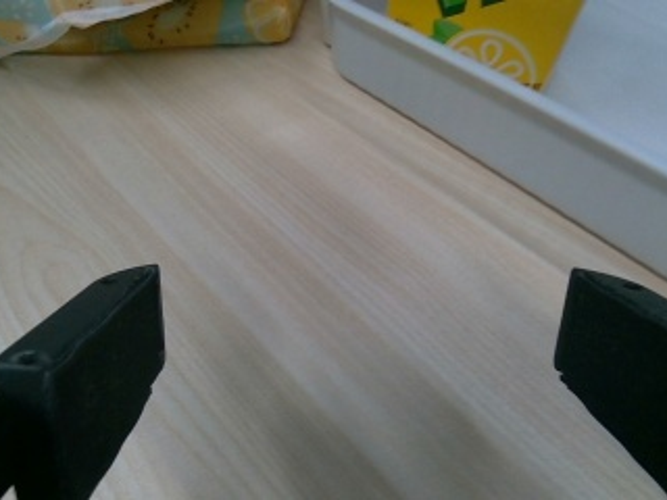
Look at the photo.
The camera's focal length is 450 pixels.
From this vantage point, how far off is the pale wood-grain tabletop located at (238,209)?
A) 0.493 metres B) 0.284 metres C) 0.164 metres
C) 0.164 metres
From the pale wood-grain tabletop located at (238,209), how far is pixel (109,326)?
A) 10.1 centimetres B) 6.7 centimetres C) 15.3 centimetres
A) 10.1 centimetres
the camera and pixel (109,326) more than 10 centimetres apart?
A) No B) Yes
A) No
